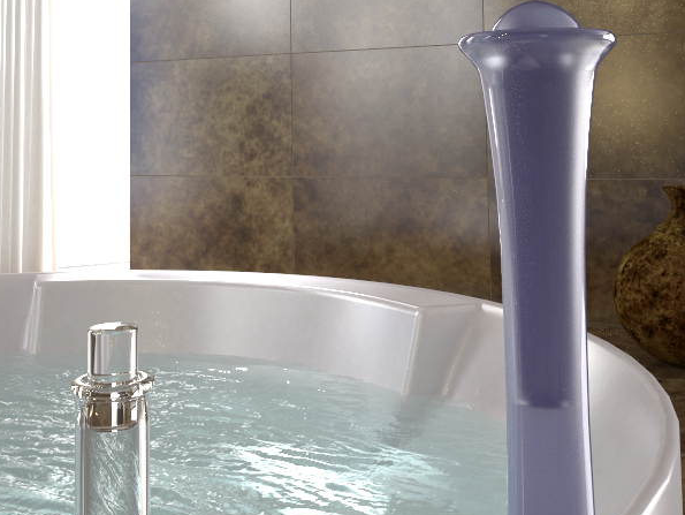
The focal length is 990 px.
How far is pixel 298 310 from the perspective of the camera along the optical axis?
1.87m

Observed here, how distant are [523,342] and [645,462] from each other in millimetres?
668

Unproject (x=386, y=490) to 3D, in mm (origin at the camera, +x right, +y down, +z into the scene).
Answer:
(51, 261, 1225)

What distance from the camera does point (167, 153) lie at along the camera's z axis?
121 inches

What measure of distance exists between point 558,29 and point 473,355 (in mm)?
1327

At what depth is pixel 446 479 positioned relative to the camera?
126 centimetres

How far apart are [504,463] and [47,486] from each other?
548mm

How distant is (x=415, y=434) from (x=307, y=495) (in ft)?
0.88

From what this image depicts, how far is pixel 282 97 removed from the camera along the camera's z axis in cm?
287

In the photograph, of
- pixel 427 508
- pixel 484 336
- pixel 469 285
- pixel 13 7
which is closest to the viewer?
pixel 427 508

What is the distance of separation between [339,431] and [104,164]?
280 centimetres

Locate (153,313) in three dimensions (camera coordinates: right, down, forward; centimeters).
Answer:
(-36, 10, 198)

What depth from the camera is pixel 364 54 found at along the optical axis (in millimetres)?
2739

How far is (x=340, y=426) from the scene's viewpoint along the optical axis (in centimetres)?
148

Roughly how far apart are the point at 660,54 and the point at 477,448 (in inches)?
54.9

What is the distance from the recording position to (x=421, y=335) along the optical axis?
5.34 feet

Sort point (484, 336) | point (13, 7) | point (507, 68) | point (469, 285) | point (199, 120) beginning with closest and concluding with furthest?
point (507, 68), point (484, 336), point (469, 285), point (199, 120), point (13, 7)

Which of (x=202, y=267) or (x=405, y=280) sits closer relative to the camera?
(x=405, y=280)

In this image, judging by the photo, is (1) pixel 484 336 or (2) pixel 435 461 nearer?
(2) pixel 435 461

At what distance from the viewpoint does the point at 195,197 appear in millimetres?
3048

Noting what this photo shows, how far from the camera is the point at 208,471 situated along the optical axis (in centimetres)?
130

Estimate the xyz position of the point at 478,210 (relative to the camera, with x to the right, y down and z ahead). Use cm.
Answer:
(36, -13, 265)

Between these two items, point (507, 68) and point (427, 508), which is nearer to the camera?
point (507, 68)
